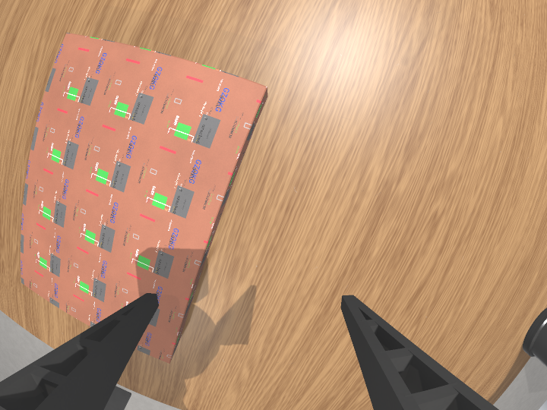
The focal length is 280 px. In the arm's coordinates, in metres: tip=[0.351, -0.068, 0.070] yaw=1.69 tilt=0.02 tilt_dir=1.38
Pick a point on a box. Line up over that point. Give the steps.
Box: at (131, 181)
Where the gripper would land: (259, 213)
Offset right in the picture ≈ -0.092 m
Offset up in the picture ≈ 0.034 m
Picture right, in the arm's axes = (cos(yaw), sin(yaw)) = (cos(1.69), sin(1.69)) = (-0.119, 0.993)
Picture up, in the arm's axes = (-sin(yaw), cos(yaw)) = (-0.993, -0.119)
Move = offset right × picture right + offset up × picture up = -0.092 × (-0.119, 0.993) + 0.034 × (-0.993, -0.119) = (-0.023, -0.095) m
Goal = tip + move = (0.351, -0.068) + (-0.023, -0.095) = (0.328, -0.163) m
Length of the move = √((-0.023)² + (-0.095)²) = 0.098 m
Lined up before moving (within 0.02 m)? 0.098 ≥ 0.02, so no
